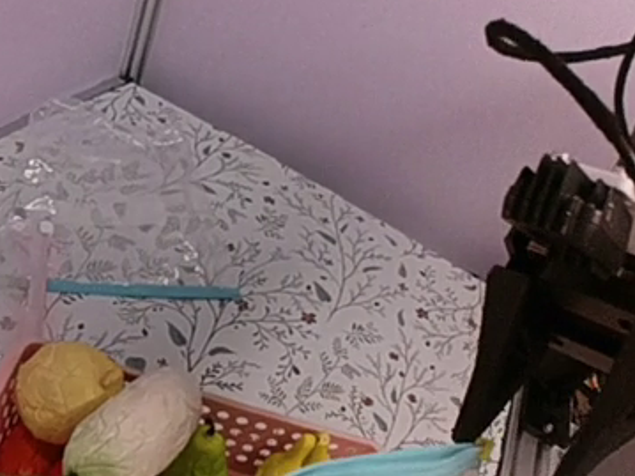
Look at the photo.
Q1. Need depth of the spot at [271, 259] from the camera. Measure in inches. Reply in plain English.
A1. Looking through the camera, the spot at [271, 259] is about 28.0 inches away.

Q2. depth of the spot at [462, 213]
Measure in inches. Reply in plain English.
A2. Looking through the camera, the spot at [462, 213] is about 34.6 inches away.

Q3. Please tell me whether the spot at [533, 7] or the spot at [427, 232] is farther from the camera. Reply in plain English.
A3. Of the spot at [533, 7] and the spot at [427, 232], the more remote from the camera is the spot at [427, 232].

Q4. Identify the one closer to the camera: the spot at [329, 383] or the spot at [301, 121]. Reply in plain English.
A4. In the depth comparison of the spot at [329, 383] and the spot at [301, 121], the closer one is the spot at [329, 383].

